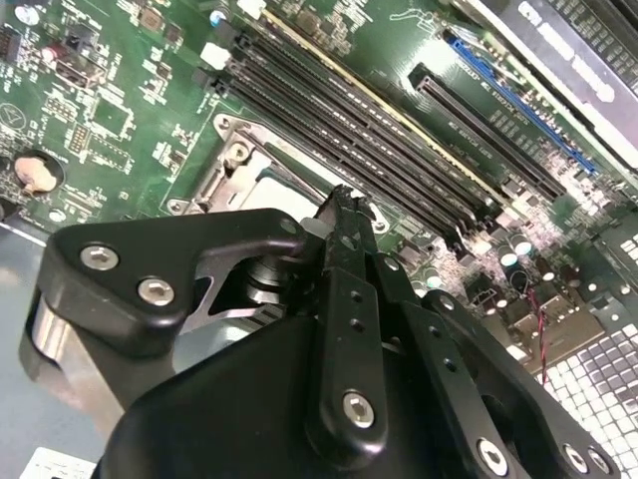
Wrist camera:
> In three-dimensional space, how far apart are the surface at (327, 40) and the surface at (152, 114)? Tell me briefly.
They're about 0.087 m apart.
> How far off is the surface at (398, 418) from whoever took this picture? Tell me briefly.
That's 0.073 m.
> What's the distance from my viewpoint to the surface at (152, 114)? Tell me briefly.
Looks like 0.182 m.
> How far back from the lens is the surface at (221, 385)? Tell me briefly.
It's about 0.063 m away.
> Depth estimate for the surface at (327, 40), please. Tell me briefly.
0.160 m from the camera.
> Estimate the true distance between the surface at (398, 418) and the surface at (156, 427). Tell me briefly.
Best guess: 0.042 m.
> How far from the surface at (285, 370) is the surface at (221, 385)? Tell me briefly.
I'd say 0.013 m.
> I'm trying to tell which is farther from the camera, the surface at (156, 427) or the surface at (514, 408). Tell me briefly.
Probably the surface at (514, 408).
